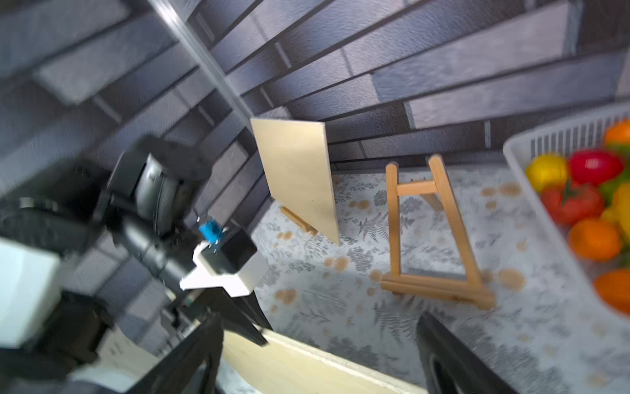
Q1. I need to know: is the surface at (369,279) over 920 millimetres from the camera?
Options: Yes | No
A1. No

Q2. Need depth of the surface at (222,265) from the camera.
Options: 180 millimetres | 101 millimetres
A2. 180 millimetres

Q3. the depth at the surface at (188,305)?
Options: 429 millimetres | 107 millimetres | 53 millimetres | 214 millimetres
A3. 214 millimetres

